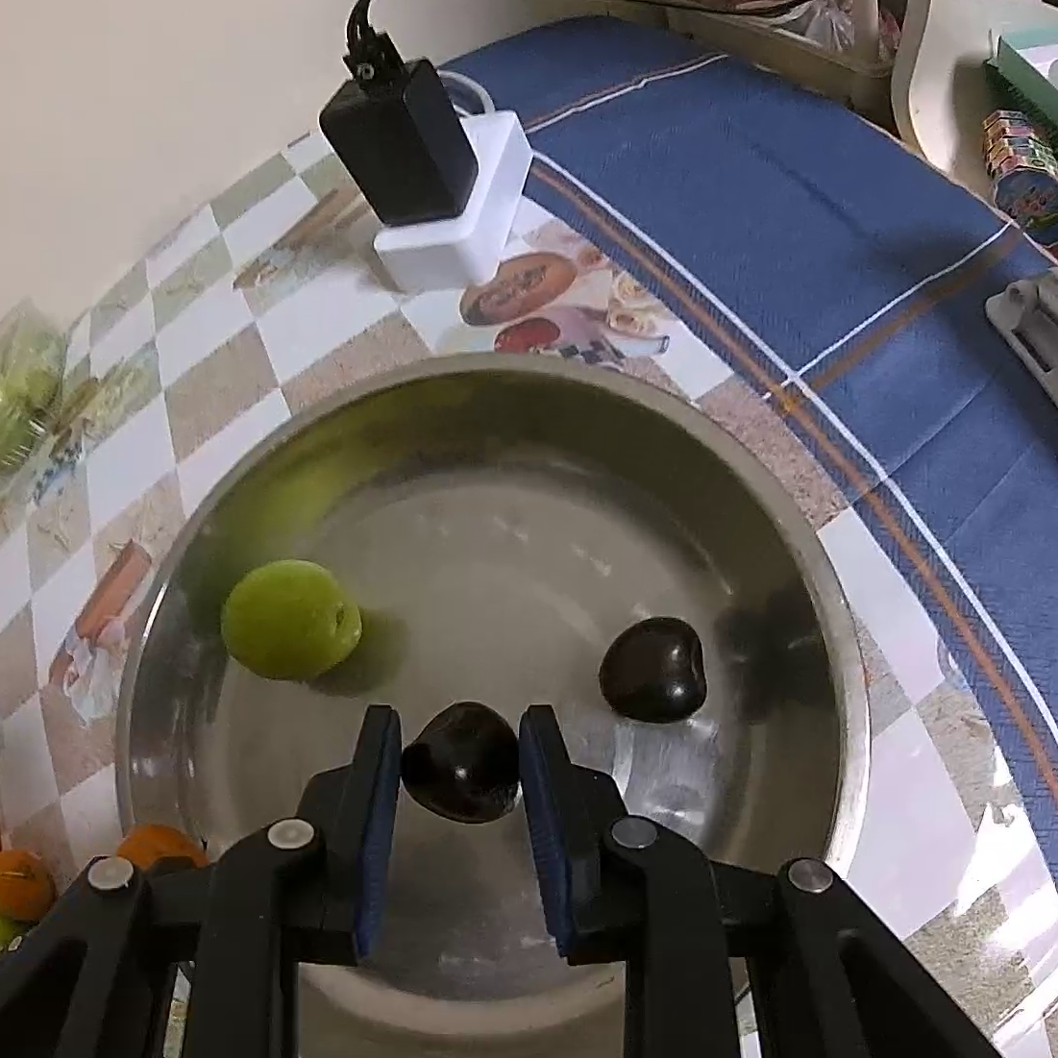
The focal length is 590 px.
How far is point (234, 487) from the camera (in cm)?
20.1
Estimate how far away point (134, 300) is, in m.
0.35
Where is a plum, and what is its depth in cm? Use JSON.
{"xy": [461, 763], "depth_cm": 11.7}
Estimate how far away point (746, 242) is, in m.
0.20
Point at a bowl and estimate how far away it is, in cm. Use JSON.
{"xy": [831, 643], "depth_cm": 11.9}
